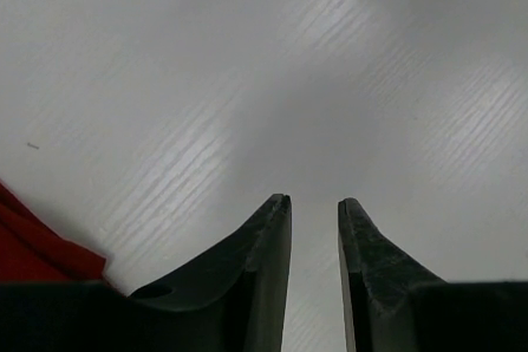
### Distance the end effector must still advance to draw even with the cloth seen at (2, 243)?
Around 2.5 centimetres

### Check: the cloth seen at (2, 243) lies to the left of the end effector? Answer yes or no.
Yes

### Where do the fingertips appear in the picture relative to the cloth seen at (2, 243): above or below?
Above

